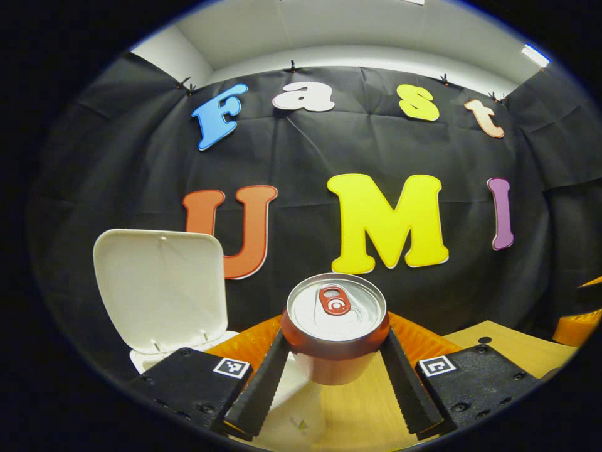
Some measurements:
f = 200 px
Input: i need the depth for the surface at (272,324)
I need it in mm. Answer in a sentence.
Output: The distance from the camera to the surface at (272,324) is 121 mm.
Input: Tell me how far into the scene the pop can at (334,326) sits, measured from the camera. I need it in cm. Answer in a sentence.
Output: The estimated depth of the pop can at (334,326) from the camera is 9.2 cm.
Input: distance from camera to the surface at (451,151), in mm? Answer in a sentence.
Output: In this image, the depth of the surface at (451,151) is roughly 481 mm.
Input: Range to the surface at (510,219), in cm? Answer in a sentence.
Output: Seen from the camera, the surface at (510,219) lies at a depth of 39.1 cm.
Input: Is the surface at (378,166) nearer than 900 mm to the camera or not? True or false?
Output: true
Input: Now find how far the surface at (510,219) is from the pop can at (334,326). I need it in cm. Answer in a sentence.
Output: The direct distance between the pop can at (334,326) and the surface at (510,219) works out to 74.0 cm.
